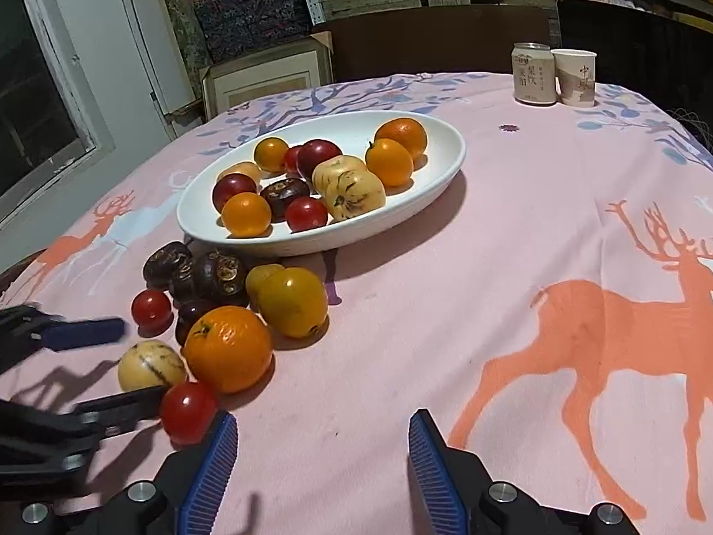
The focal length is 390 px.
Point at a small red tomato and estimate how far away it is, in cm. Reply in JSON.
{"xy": [189, 406], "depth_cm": 16.6}
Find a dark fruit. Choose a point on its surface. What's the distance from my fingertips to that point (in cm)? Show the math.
Where the fingertips would meet: pixel (328, 427), depth ≈ 12.9 cm
Dark fruit: pixel (285, 189), depth ≈ 29.4 cm
Forward = object depth - fingertip depth = 29.4 - 12.9 = 16.5 cm
Right of the fingertips ≈ -3.2 cm
Down from the fingertips ≈ -14.1 cm
Straight-line distance = √(forward² + right² + down²) = √(16.5² + (-3.2)² + (-14.1)²) = 21.9 cm
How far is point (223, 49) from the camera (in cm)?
146.2
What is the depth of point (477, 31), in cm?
98.6
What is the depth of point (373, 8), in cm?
110.2
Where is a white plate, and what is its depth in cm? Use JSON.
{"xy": [351, 130], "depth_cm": 39.2}
